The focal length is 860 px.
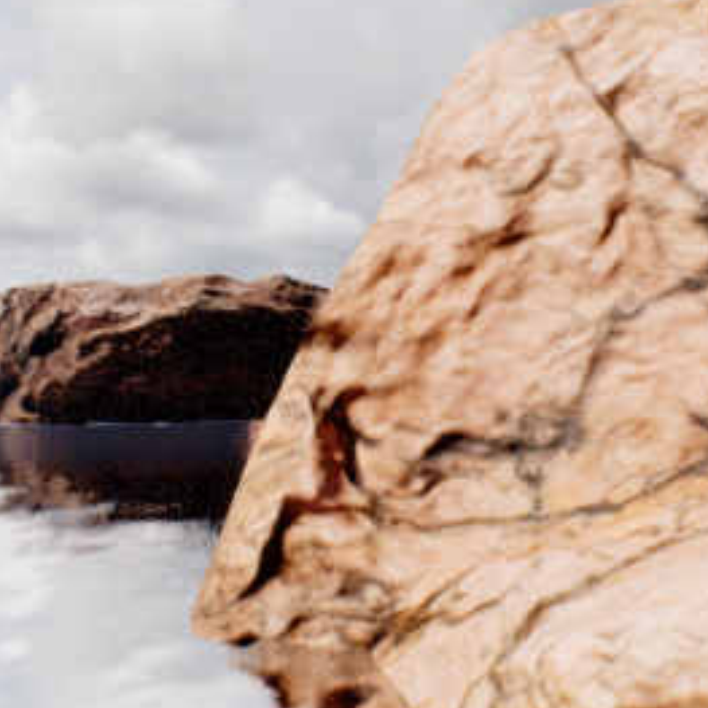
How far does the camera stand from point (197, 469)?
6488 cm

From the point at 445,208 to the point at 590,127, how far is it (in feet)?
26.6

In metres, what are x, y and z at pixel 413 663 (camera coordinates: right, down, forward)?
(1.74, 9.33, 28.19)

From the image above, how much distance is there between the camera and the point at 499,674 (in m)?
22.5

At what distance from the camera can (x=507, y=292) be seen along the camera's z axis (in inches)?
1603

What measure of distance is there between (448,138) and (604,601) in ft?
96.1

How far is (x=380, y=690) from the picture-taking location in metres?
27.8

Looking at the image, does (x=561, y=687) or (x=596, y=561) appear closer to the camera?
(x=561, y=687)

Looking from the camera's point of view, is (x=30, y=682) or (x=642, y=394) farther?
(x=642, y=394)

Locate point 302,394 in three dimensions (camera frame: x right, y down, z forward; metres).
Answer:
(-2.49, 1.67, 41.09)

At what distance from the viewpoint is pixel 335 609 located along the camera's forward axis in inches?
1267

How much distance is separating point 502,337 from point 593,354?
14.1ft

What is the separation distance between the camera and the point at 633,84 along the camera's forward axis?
4166 centimetres

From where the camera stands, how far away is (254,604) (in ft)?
106

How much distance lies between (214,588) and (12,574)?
1223 cm

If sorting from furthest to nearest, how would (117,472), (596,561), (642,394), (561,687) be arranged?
(117,472) → (642,394) → (596,561) → (561,687)

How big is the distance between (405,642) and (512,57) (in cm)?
3168

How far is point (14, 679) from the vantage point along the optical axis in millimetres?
28846

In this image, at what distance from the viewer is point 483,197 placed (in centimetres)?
4341

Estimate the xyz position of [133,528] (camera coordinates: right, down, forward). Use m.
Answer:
(-12.09, 9.21, 47.85)

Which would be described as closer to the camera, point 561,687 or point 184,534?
point 561,687

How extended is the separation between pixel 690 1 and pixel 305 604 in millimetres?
33619

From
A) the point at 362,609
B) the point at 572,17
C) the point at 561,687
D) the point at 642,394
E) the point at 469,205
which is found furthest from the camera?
the point at 572,17
